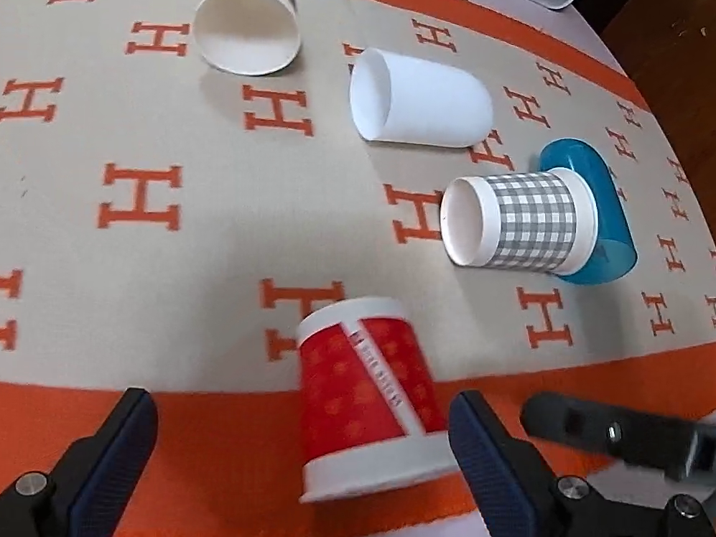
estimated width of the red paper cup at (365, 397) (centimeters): 5
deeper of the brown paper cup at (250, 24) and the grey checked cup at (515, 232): brown paper cup
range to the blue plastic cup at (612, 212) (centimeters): 25
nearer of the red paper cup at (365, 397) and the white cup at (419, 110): red paper cup
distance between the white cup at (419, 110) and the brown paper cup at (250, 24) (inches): 5
